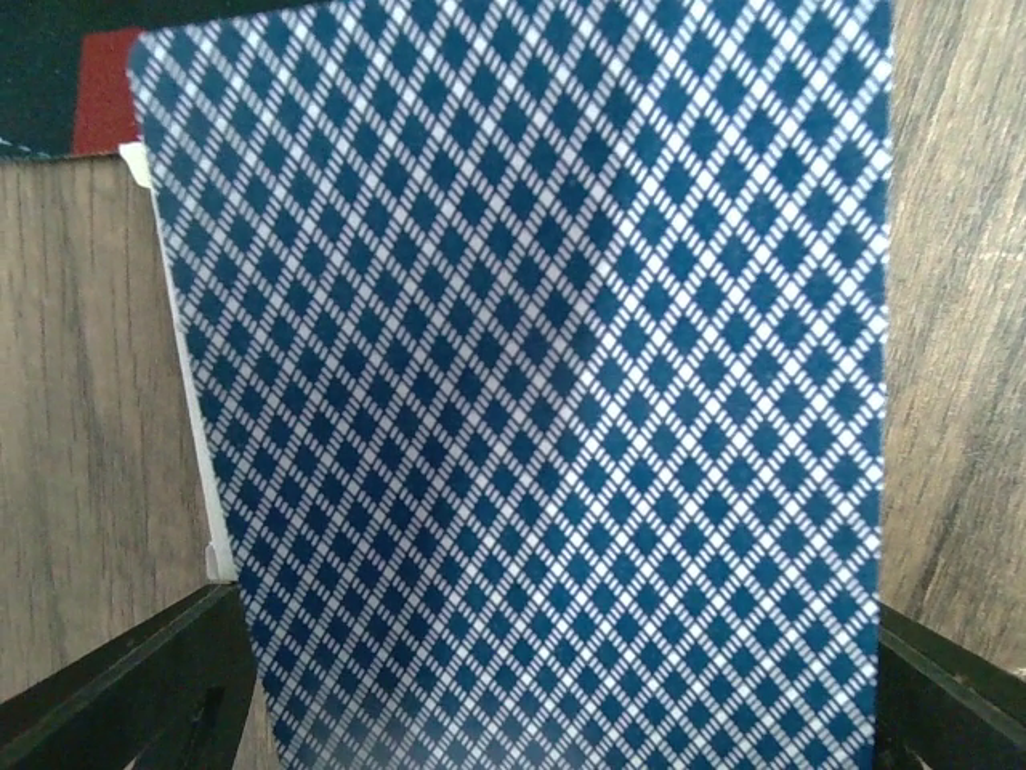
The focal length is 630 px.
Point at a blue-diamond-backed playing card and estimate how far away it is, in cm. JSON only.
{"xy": [525, 268], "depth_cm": 5.3}
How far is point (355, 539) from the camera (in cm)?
6.1
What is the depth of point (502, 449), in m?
0.057
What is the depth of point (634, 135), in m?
0.049
